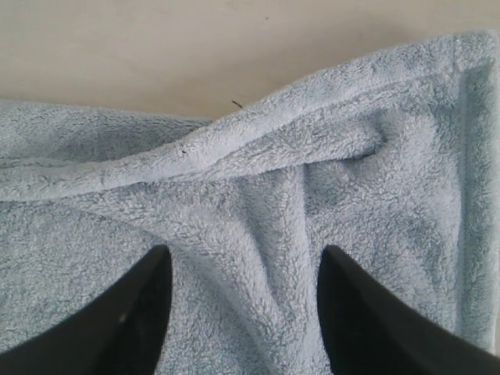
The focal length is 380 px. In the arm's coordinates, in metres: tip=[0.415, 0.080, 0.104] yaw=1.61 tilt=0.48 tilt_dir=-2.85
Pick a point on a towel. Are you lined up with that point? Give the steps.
Towel: pixel (370, 158)
Spot straight below the gripper: (267, 247)
Gap right in the image: about 0.060 m
Gap up in the image: about 0.053 m
Image right, in the arm's axes = (cos(yaw), sin(yaw)) = (cos(1.61), sin(1.61)) = (-0.039, 0.999)
Image up, in the arm's axes = (-sin(yaw), cos(yaw)) = (-0.999, -0.039)
Move = gap right * image right + gap up * image up = 0.060 * (-0.039, 0.999) + 0.053 * (-0.999, -0.039) = (-0.055, 0.058) m
Goal = tip + move = (0.415, 0.080) + (-0.055, 0.058) = (0.360, 0.138) m
Length of the move = sqrt((-0.055)^2 + 0.058^2) = 0.080 m
Lined up (within 0.02 m)? 0.080 >= 0.02, so no
